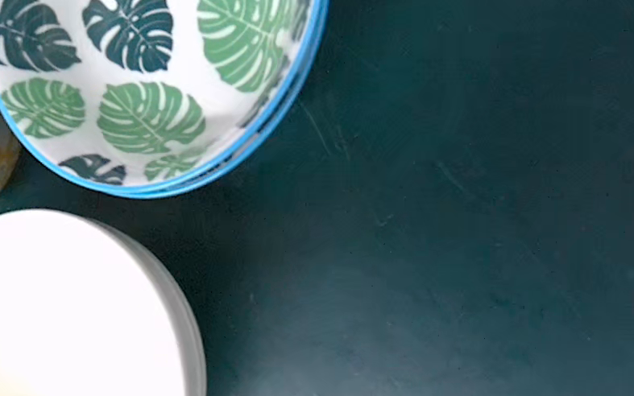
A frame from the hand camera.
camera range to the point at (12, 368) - 21.0 cm.
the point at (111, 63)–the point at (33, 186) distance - 7.3 cm.
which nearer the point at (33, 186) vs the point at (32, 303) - The point at (32, 303).
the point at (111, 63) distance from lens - 22.9 cm.
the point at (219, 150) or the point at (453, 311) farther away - The point at (453, 311).
